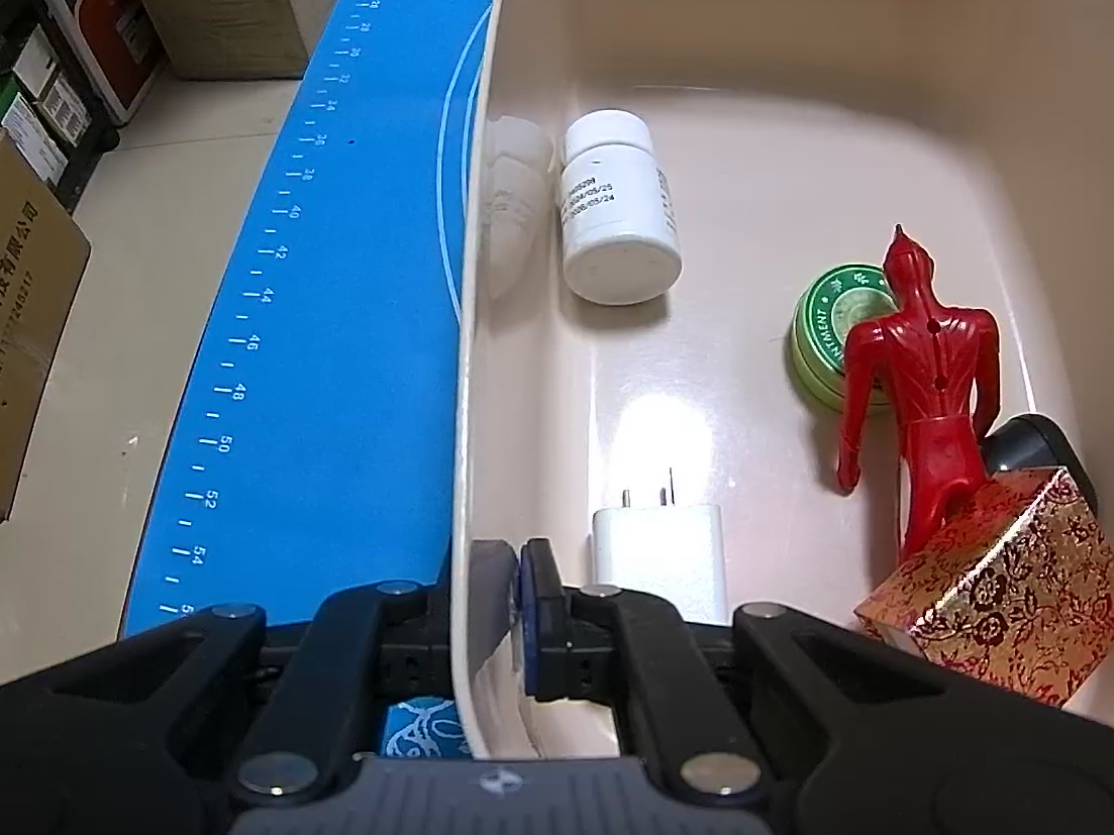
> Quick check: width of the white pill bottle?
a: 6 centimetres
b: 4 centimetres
b
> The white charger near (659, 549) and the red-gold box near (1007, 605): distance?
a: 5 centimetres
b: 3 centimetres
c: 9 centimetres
c
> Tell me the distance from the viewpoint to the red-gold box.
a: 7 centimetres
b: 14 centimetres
b
